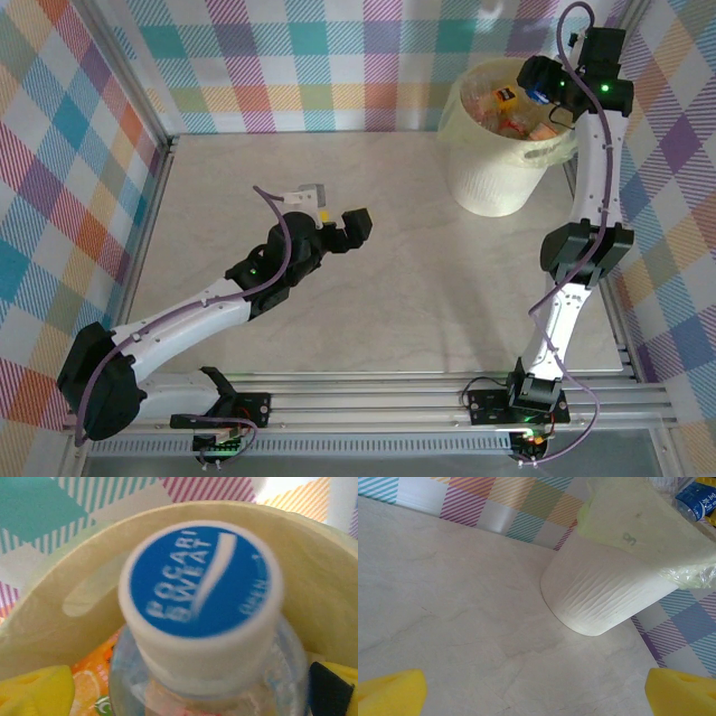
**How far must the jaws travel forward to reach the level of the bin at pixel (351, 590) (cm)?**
5.2 centimetres

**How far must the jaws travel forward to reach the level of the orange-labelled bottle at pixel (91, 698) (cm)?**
5.2 centimetres

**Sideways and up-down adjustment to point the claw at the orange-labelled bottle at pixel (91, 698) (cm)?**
left by 6.3 centimetres, then down by 7.5 centimetres

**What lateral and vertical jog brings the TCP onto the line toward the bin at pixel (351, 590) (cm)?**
right by 8.4 centimetres, then up by 0.6 centimetres

